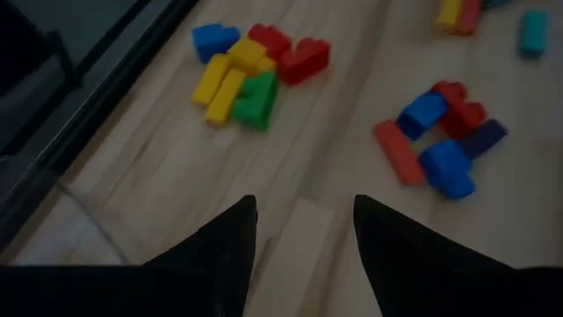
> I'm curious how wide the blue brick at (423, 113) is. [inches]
1.3 inches
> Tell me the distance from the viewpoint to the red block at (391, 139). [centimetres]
31.8 centimetres
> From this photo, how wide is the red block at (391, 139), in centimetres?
2.7 centimetres
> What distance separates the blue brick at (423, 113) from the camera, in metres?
0.310 metres
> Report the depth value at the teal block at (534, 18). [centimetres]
39.2 centimetres
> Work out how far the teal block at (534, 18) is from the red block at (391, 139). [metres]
0.295 metres
